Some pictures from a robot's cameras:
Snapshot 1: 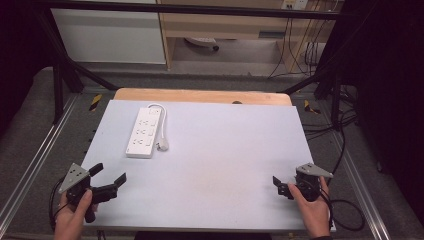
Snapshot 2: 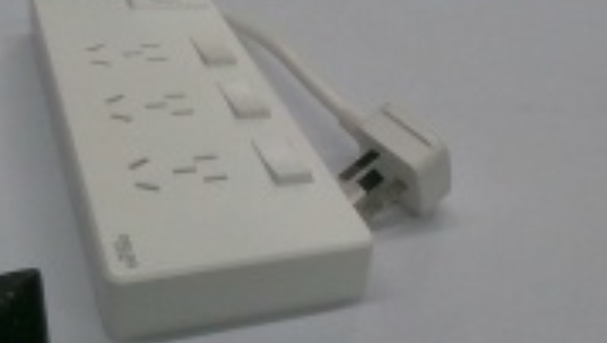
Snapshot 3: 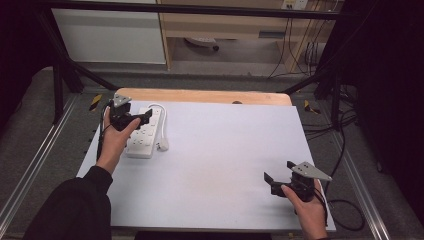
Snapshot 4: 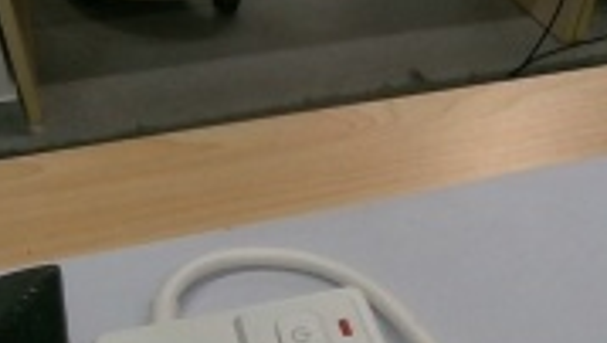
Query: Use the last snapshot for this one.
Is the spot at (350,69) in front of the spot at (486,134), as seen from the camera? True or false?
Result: false
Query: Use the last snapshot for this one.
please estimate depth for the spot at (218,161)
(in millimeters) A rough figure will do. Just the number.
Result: 362
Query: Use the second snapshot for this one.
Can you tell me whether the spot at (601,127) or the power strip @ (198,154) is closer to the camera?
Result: power strip @ (198,154)
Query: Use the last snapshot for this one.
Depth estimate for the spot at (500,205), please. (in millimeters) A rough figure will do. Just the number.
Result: 310
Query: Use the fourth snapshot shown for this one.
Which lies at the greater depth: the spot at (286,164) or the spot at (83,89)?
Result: spot at (83,89)
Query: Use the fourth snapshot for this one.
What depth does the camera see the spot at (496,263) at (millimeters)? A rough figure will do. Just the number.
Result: 283
